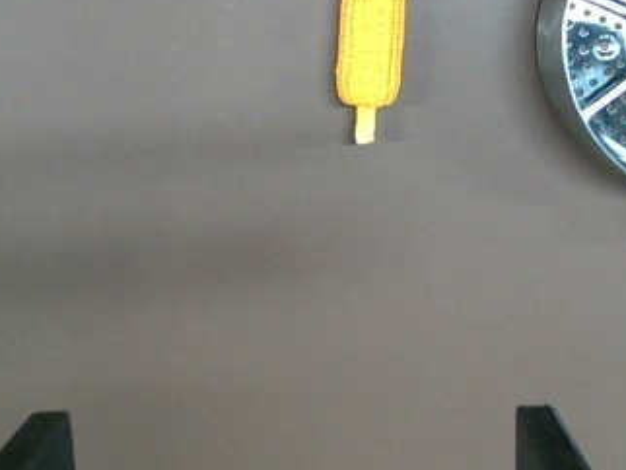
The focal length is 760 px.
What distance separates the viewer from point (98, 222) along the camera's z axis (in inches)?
24.87

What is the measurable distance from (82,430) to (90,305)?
0.114 m

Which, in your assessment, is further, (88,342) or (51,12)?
(88,342)

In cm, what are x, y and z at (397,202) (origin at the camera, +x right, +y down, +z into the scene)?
(6.9, -2.7, 61.1)

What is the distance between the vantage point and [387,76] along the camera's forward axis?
549 mm

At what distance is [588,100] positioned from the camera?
0.581m

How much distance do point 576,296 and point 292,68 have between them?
299 millimetres

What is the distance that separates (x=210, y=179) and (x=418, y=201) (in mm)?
170

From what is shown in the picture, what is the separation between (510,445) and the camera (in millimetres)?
660

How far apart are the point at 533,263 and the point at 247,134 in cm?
25.6

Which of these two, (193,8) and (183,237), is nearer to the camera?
(193,8)

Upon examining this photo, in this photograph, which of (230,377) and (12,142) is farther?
(230,377)

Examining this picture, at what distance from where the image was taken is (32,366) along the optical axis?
66.9cm

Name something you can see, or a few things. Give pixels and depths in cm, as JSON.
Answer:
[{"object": "corn", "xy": [374, 8], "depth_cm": 53.4}]

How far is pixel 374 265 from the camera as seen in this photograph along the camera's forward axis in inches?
24.65

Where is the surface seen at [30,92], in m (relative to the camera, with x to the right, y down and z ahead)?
(-0.228, -0.116, 0.607)

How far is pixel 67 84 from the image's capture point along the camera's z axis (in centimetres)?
60.3

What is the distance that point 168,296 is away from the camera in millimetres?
644
